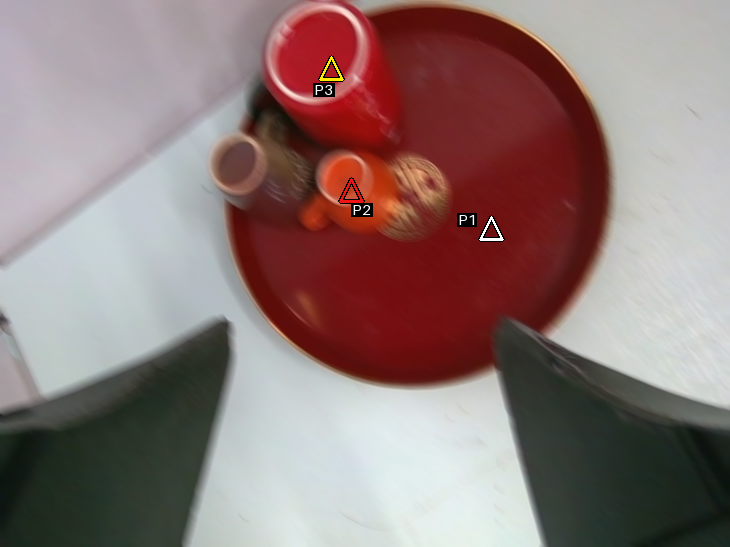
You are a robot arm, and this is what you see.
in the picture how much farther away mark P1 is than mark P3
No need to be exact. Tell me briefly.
Mark P1 is farther from the camera than mark P3 by 6 centimeters.
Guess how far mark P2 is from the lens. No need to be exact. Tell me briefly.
Mark P2 is at a depth of 32 centimeters.
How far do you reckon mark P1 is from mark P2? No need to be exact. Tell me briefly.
Taking depth into account, mark P1 and mark P2 are 12 centimeters apart.
